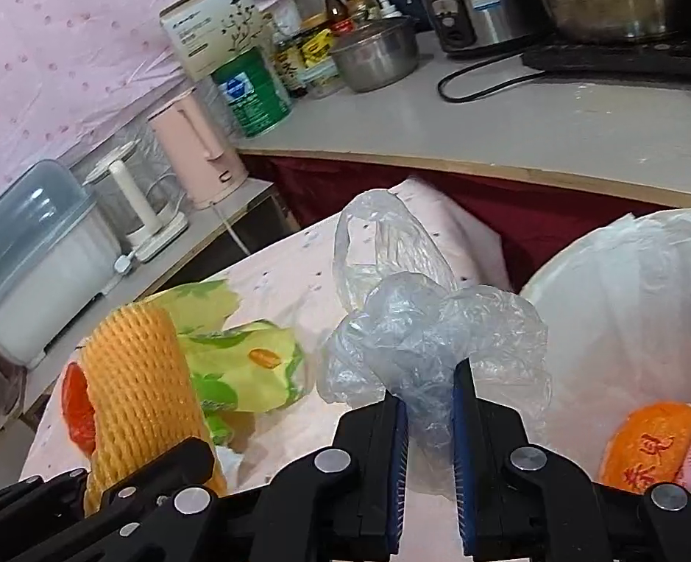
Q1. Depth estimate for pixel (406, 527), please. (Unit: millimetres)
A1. 238 millimeters

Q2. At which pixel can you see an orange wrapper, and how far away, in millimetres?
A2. (656, 444), 342 millimeters

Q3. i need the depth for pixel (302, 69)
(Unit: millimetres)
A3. 1110 millimeters

